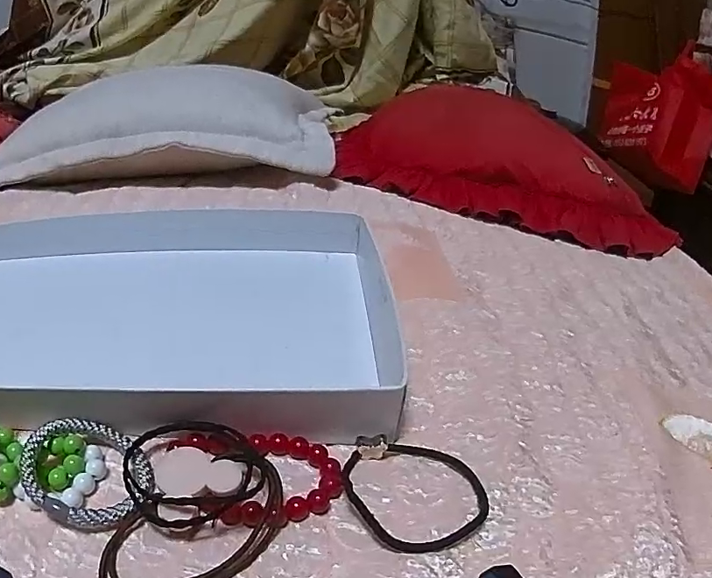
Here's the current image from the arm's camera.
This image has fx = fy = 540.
If I'm looking through this camera, how far away is the point at column 272, row 339? -> 12.0 inches
Give me the range from the camera to the point at column 238, row 45. -> 36.1 inches
For my depth test, please say which of the point at column 470, row 60 and the point at column 677, row 574 is the farther object. -> the point at column 470, row 60
